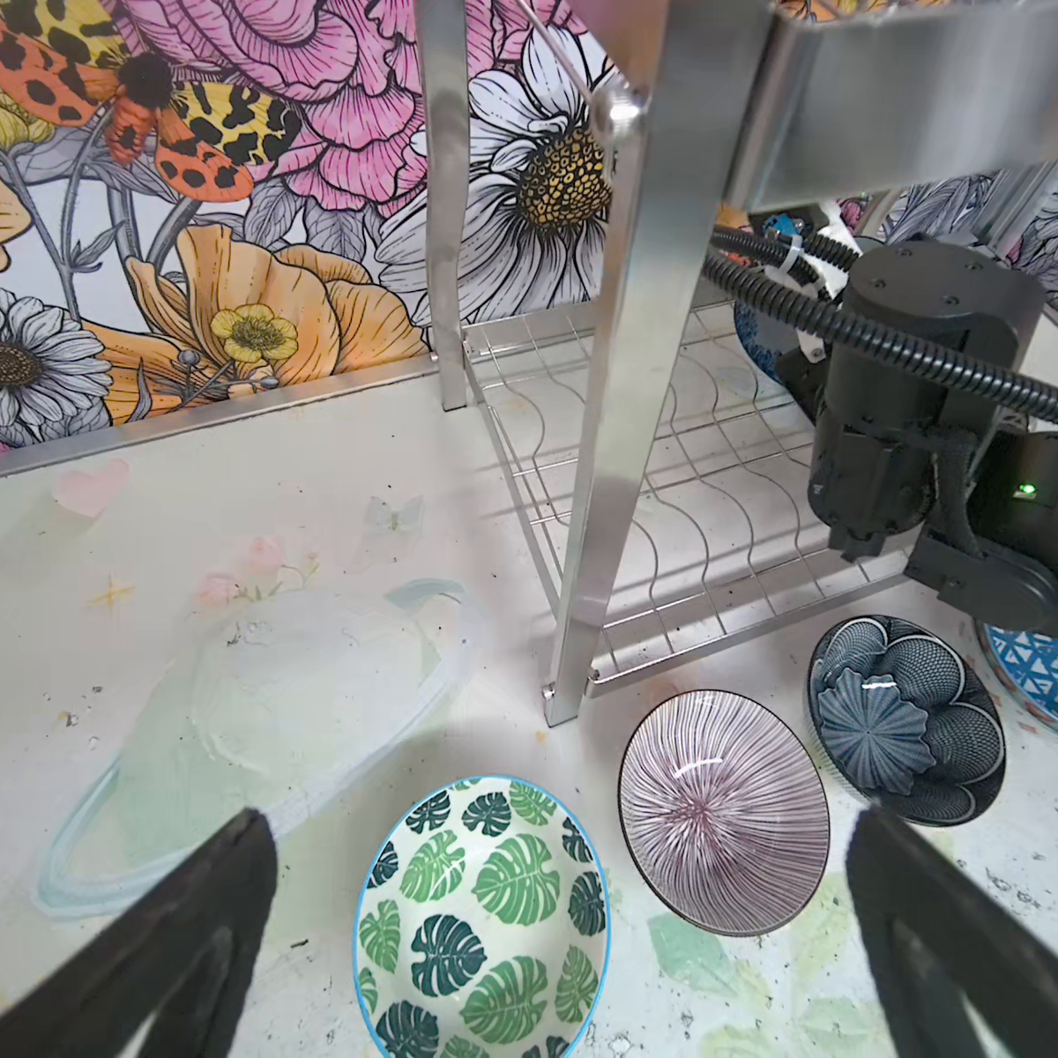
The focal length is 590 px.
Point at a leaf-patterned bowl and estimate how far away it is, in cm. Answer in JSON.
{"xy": [484, 914], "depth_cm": 32.5}
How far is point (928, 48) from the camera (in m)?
0.100
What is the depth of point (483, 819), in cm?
33.2
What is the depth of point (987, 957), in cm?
6.9
